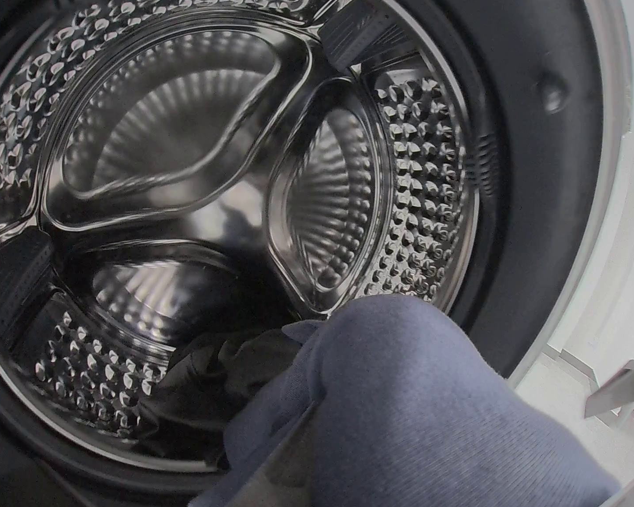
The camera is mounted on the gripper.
If I drew a straight line from the spot at (325, 104) to the steel drum at pixel (187, 163), how long would it be, in m? -> 0.192 metres
Where along the depth axis is the spot at (160, 158), counting from the camera, in m? -> 0.219 metres
The spot at (198, 196) and the spot at (160, 158): distance, in m? -> 0.061 metres
Please report the distance between the lens and the steel drum at pixel (187, 163). Measure in m. -> 0.230 metres
